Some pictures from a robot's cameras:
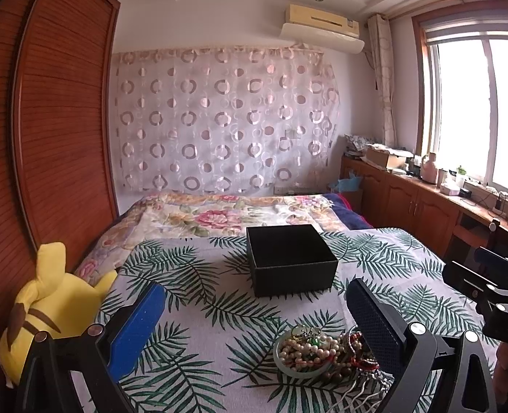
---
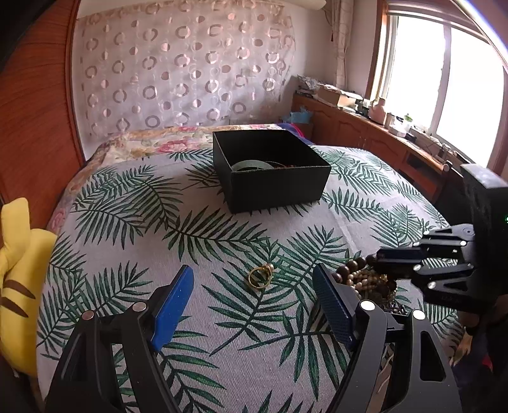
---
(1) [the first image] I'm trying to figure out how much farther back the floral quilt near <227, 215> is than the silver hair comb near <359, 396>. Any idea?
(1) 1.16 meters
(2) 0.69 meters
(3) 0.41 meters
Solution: 1
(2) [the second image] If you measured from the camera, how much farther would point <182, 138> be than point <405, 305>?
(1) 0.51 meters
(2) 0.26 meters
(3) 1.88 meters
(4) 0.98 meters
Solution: 4
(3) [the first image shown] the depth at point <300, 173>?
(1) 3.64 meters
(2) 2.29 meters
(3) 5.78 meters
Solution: 2
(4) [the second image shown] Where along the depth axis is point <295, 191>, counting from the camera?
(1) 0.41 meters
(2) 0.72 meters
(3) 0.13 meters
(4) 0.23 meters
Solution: 4
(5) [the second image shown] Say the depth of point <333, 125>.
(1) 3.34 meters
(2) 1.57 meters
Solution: 2
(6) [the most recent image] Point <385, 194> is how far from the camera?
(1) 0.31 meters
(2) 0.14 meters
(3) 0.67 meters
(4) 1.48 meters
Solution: 1
